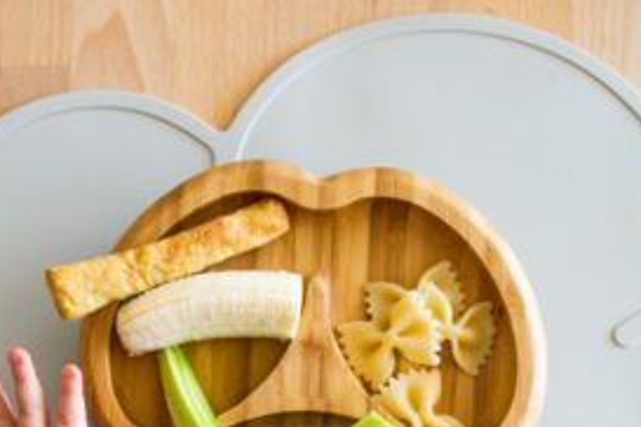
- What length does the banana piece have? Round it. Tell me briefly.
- I'd put the banana piece at 3 inches.
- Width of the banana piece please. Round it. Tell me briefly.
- 1 inch
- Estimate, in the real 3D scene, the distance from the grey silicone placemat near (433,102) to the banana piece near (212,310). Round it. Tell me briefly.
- Somewhere around 6 inches.
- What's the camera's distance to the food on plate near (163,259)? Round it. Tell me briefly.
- 27 inches or so.
